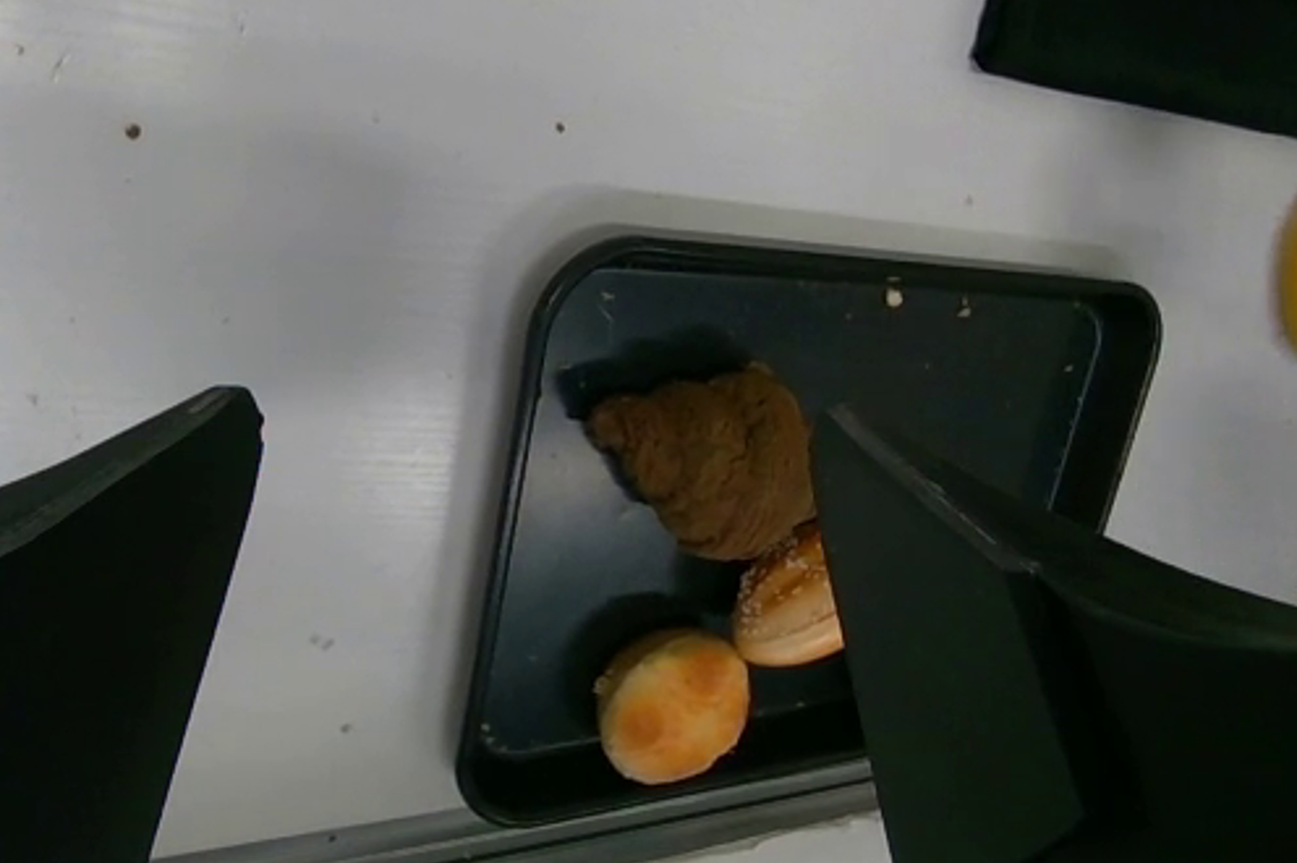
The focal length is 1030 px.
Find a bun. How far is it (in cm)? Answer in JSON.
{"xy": [670, 696], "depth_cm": 40.3}
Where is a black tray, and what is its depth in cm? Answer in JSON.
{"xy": [1015, 372], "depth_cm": 49.0}
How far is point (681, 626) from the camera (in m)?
0.438
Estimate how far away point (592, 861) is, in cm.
45.4
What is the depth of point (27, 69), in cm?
27.5
